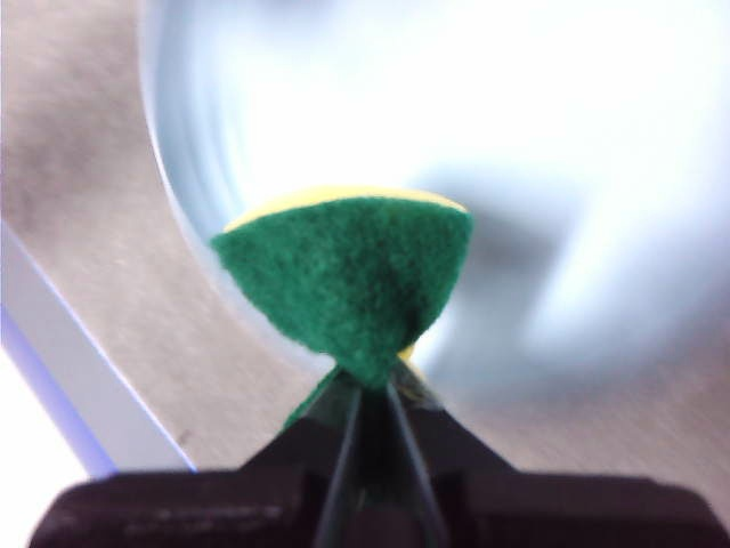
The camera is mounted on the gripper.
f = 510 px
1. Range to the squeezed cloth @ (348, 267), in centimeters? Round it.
It's about 11 cm away.
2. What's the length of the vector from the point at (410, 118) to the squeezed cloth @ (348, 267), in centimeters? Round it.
About 17 cm.
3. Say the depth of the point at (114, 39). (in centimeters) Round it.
Estimated at 34 cm.
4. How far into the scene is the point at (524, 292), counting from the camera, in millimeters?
Close to 239 mm.
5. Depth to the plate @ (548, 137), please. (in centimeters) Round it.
24 cm or so.
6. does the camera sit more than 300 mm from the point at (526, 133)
No
